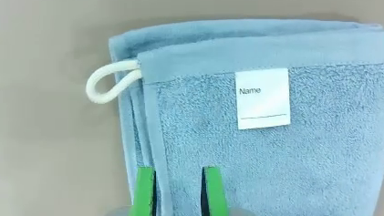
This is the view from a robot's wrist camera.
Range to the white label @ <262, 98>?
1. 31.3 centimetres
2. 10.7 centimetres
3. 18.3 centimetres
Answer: 3. 18.3 centimetres
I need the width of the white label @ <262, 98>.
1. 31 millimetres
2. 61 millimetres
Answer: 1. 31 millimetres
